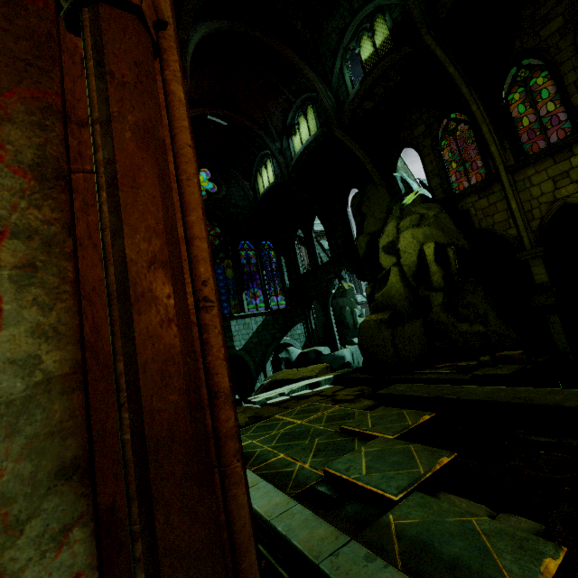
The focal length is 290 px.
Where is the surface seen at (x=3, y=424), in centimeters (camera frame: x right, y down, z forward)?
(-57, 27, 58)

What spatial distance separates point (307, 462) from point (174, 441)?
3905mm

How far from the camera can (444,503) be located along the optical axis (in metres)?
2.53

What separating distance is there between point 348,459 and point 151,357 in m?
3.70

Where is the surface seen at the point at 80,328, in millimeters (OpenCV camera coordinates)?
(-539, 102, 748)

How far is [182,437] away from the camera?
83cm

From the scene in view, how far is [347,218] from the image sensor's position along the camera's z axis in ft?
72.2

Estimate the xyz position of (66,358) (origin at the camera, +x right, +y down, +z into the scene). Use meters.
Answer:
(-0.50, 0.16, 0.65)

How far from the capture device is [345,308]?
27.7 meters

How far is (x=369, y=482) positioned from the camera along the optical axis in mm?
3086

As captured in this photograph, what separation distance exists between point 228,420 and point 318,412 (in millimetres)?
6137

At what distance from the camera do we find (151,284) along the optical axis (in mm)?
884

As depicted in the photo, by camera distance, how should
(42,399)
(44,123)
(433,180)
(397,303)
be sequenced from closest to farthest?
1. (42,399)
2. (44,123)
3. (397,303)
4. (433,180)

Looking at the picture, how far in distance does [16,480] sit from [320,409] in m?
6.85

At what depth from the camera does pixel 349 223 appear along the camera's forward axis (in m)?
21.9

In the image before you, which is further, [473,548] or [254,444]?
[254,444]

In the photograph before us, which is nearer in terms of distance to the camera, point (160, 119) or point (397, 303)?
point (160, 119)

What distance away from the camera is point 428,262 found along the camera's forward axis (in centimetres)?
1366

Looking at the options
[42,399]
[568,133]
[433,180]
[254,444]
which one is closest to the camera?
[42,399]

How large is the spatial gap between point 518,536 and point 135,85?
342 cm

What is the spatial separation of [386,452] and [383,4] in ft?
64.7

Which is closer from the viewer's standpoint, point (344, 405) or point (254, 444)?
point (254, 444)

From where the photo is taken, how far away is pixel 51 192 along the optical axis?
716 mm
